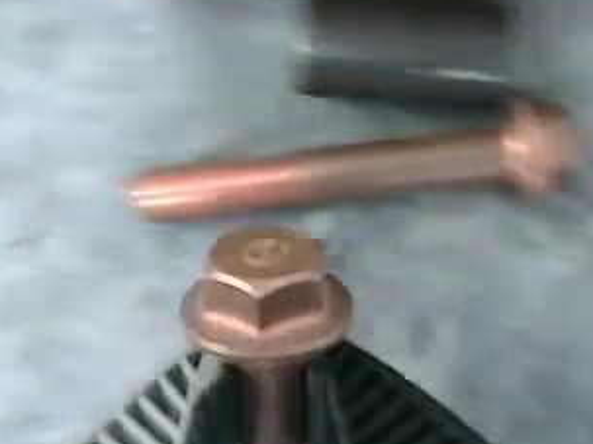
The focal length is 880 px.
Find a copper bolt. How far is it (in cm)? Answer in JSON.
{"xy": [531, 151], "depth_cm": 15.8}
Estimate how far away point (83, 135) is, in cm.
16.3
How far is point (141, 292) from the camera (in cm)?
16.1
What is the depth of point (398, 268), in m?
0.166
